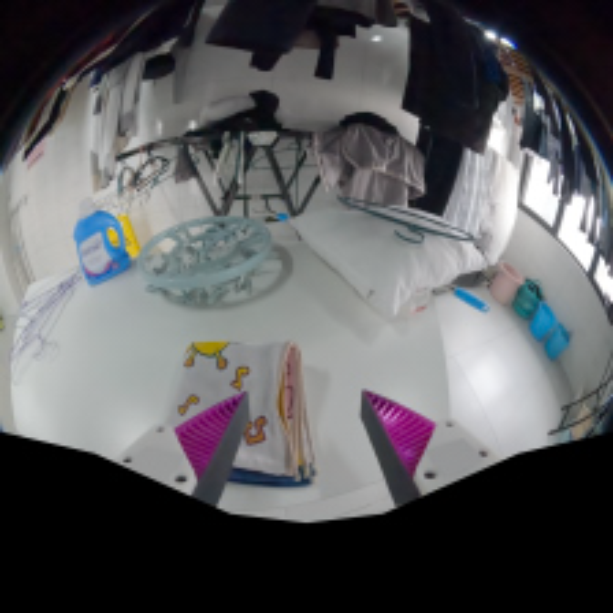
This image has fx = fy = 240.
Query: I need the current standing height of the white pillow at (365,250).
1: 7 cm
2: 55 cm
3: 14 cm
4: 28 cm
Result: 3
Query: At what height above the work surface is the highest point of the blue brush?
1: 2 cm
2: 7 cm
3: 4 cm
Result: 1
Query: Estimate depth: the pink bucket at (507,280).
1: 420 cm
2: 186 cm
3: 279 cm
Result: 2
